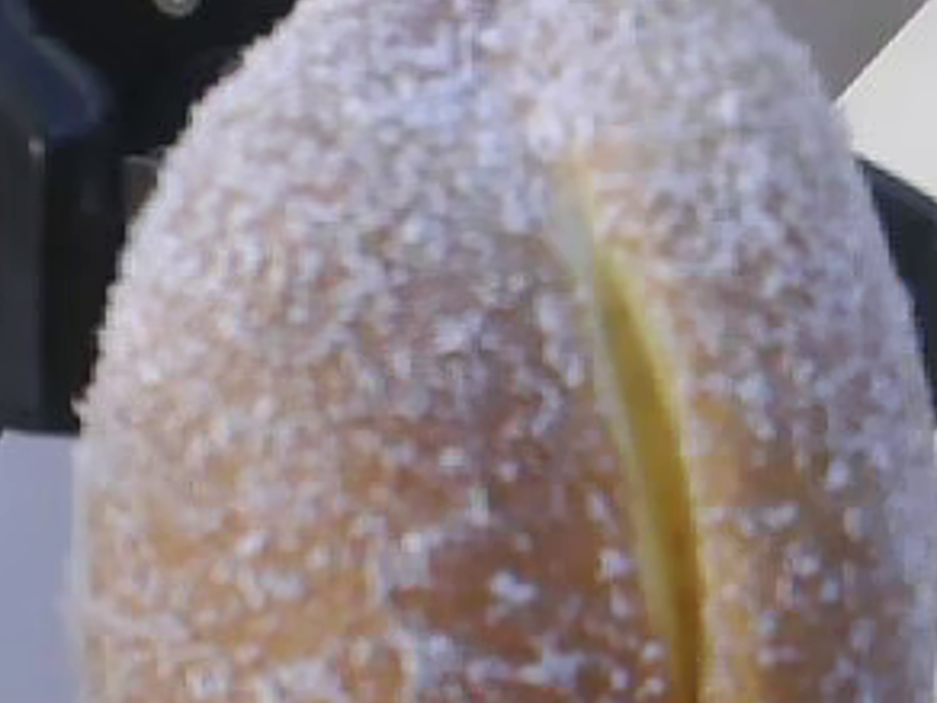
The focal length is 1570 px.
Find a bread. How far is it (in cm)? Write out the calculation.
Pixel: (511, 537)
Endpoints: (78, 650), (935, 650)
Span in pixels = 935 - 78 = 857 px
Physical span: about 5.0 cm
Distance from the camera = focal length * physical span / span in pixels = 1570 * 5.0 / 857 = 9.2 cm
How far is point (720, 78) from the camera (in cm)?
8.7
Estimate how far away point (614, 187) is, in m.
0.086
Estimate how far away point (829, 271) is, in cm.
8.6
